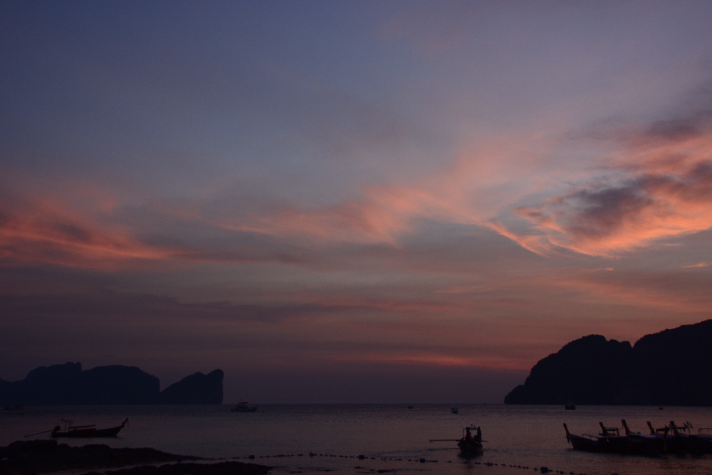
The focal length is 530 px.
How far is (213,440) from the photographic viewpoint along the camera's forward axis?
72688mm

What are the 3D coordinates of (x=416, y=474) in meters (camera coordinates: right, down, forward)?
(4.73, 18.38, 41.00)

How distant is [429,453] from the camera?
5631 centimetres

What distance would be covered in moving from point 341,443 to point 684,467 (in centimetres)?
3831

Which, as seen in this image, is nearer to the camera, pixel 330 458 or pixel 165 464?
pixel 165 464

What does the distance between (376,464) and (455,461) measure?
8.74 meters

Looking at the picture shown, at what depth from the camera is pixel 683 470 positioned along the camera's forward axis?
1716 inches

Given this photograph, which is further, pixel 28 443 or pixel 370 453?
pixel 370 453

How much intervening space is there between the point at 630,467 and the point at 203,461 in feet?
120

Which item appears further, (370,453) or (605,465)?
(370,453)

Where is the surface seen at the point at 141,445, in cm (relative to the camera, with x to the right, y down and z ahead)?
(-2595, 2518, 6388)

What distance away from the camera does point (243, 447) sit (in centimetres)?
6225

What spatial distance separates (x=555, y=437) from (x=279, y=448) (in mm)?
41366

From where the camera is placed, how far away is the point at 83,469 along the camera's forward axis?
39188mm

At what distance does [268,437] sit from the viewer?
7856 centimetres

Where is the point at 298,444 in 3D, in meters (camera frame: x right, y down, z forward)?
(-7.13, 25.69, 65.56)

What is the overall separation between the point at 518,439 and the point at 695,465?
98.4ft

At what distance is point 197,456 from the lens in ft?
168

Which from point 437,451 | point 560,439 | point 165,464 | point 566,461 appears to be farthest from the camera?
point 560,439

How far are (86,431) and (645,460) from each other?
72.6 m

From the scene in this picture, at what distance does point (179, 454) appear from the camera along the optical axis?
171 feet

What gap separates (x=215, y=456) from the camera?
51656 millimetres

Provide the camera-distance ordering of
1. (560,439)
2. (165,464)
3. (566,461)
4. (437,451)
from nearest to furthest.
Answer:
(165,464)
(566,461)
(437,451)
(560,439)
